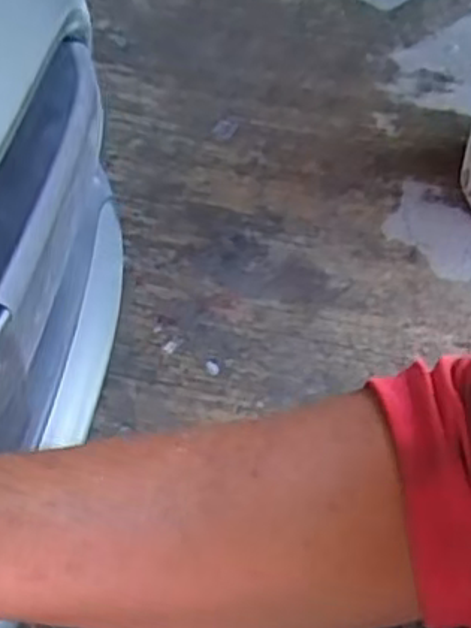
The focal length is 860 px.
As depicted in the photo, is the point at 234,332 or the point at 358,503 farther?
the point at 234,332

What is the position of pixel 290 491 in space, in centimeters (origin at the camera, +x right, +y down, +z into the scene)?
(1.9, 6.0, 28.5)

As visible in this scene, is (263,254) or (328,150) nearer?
(263,254)

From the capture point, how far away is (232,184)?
1.248 metres

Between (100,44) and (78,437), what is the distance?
744mm

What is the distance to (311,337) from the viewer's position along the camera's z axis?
1.069 m

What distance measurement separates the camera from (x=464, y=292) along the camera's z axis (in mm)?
1115

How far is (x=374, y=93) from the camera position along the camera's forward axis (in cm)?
139.3

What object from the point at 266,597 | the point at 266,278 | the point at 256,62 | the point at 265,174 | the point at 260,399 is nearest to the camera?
the point at 266,597

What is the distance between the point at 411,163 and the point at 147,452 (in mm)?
1062

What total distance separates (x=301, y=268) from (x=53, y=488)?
89.2 centimetres

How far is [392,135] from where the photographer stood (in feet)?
4.335

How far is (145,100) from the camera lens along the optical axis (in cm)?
135.6

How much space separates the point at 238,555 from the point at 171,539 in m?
0.024

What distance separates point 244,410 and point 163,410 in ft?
0.310

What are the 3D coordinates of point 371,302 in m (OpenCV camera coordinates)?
(0.174, -0.012, 1.109)

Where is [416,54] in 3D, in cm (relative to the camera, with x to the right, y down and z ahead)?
(29.6, -42.0, 146.0)

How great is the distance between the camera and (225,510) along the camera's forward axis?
27.6cm

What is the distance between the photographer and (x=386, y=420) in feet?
1.009

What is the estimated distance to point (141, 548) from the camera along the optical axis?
0.264m

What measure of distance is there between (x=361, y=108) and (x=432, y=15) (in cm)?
29.5

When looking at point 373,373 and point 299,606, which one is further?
point 373,373

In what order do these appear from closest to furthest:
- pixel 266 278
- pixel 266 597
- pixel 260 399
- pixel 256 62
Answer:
pixel 266 597
pixel 260 399
pixel 266 278
pixel 256 62
